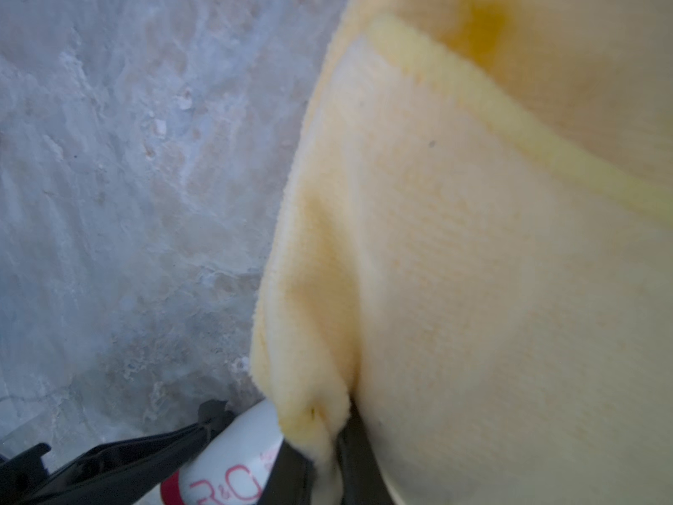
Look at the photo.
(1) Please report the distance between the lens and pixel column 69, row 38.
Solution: 0.121 metres
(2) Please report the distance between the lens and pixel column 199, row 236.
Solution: 0.124 metres
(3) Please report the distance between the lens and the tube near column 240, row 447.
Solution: 0.119 metres
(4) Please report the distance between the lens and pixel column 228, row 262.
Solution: 0.123 metres
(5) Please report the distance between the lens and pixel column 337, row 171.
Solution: 0.071 metres
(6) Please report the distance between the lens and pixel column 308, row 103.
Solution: 0.092 metres
